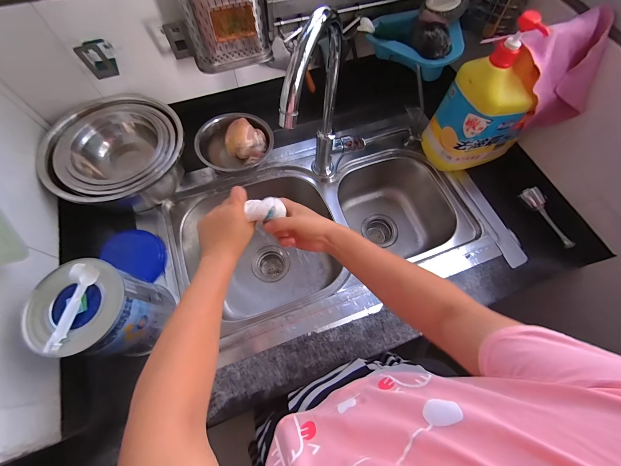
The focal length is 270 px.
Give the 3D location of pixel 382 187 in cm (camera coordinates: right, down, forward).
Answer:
(22.7, -14.2, 85.8)

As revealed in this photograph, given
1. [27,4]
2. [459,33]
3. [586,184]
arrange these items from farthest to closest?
1. [586,184]
2. [459,33]
3. [27,4]

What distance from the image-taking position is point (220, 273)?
1.207 feet

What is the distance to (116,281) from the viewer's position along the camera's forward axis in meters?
0.375

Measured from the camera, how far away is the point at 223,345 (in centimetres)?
52.7

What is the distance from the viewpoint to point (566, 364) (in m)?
0.211

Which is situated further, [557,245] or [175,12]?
[557,245]

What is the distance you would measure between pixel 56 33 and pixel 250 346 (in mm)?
664

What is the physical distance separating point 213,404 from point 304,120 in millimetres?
704

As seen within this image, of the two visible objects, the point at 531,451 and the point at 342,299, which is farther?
the point at 342,299

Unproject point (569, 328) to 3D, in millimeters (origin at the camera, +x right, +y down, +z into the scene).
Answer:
(636, 234, 668)

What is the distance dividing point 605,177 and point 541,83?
27.7cm

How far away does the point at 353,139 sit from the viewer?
61.9cm

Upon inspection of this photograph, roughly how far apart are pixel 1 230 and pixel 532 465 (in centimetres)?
61.3

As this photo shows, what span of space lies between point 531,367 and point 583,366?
3.2 cm

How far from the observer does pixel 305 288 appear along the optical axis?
0.753 meters

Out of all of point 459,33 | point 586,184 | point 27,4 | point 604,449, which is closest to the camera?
point 604,449

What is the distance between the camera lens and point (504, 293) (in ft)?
1.901

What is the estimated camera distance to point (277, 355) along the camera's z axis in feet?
1.684

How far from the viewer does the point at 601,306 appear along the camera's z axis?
60.8cm

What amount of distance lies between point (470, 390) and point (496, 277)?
0.444 meters

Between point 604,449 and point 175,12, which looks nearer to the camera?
point 604,449

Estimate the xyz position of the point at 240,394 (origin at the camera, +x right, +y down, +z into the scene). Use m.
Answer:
(-0.125, 0.289, 0.486)
